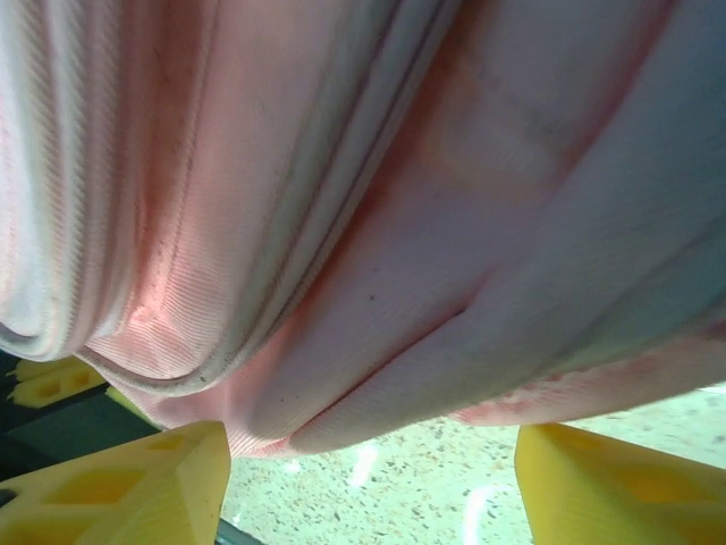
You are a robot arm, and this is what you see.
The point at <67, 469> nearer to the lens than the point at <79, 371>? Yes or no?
Yes.
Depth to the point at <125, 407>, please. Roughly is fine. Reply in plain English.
The camera is 18 centimetres from the point at <125, 407>.
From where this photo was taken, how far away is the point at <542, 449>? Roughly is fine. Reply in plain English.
Its depth is about 8 centimetres.
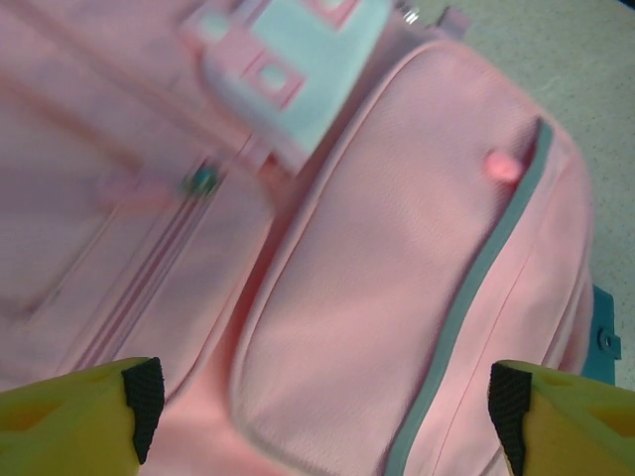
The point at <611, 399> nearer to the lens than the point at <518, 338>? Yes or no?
Yes.
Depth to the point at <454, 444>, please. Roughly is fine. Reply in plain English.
The camera is 18 centimetres from the point at <454, 444>.
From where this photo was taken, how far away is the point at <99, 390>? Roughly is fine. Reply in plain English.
Its depth is about 7 centimetres.
